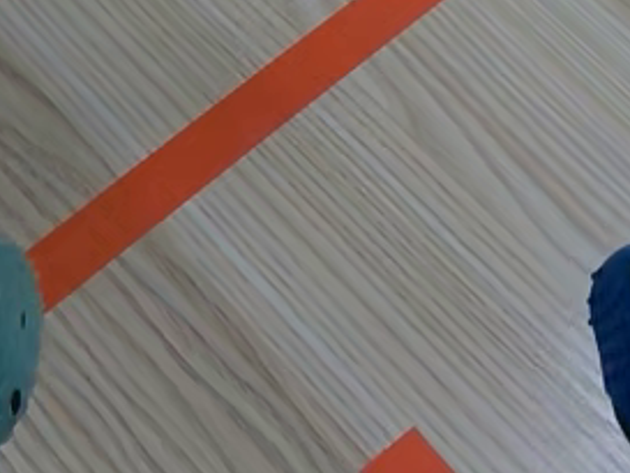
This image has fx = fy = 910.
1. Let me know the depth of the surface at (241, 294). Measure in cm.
26.9 centimeters
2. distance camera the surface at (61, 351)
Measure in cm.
26.7 centimeters
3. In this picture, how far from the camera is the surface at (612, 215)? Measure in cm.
26.7 centimeters
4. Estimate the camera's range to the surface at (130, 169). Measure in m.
0.286 meters
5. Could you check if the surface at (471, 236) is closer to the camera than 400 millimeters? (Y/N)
Y
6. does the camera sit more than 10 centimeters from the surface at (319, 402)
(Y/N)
Y
